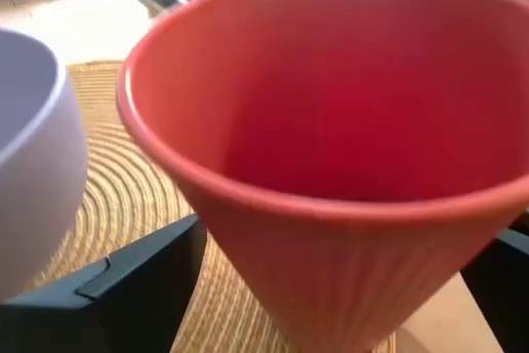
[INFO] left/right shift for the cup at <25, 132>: left by 3.6 inches
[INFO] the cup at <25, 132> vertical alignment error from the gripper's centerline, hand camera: up by 1.2 inches
